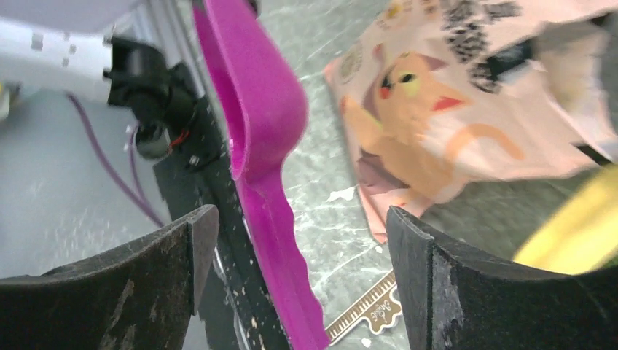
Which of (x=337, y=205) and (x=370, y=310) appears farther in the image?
(x=337, y=205)

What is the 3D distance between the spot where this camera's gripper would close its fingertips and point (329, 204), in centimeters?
26.9

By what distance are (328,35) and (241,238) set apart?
32.8 cm

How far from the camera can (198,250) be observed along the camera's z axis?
124mm

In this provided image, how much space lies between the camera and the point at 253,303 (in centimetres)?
41.1

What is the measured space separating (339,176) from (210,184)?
0.196 metres

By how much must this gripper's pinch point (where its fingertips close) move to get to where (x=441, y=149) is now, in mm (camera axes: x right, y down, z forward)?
(121, -40, 139)

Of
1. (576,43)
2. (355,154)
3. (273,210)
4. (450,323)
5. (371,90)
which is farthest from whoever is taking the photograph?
(355,154)

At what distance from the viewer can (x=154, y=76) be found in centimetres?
39.3

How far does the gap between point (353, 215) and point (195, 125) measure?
287 mm

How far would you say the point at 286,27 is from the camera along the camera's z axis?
508 mm

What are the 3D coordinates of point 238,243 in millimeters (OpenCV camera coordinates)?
(-105, 97, 438)

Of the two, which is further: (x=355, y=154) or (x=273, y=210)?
(x=355, y=154)

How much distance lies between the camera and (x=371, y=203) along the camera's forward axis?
0.383 metres

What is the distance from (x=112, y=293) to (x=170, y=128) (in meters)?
0.455

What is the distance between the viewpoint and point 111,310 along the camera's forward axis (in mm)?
71

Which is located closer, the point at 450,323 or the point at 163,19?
the point at 450,323

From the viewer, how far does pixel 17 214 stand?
578 mm

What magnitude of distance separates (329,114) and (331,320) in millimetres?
270

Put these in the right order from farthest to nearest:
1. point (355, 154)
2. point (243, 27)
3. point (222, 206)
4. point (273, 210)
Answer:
point (222, 206)
point (355, 154)
point (273, 210)
point (243, 27)

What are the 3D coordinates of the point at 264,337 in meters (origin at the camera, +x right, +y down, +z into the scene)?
(-0.064, 0.206, 0.397)

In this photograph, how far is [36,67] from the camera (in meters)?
0.331

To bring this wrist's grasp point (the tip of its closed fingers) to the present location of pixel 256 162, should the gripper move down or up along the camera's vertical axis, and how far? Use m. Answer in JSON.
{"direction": "up", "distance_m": 0.024}

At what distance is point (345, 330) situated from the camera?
37.2 centimetres

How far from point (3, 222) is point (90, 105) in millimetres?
269

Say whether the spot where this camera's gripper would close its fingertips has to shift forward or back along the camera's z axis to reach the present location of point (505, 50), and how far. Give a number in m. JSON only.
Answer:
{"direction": "forward", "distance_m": 0.075}

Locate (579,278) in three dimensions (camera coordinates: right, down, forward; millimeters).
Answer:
(35, 14, 42)
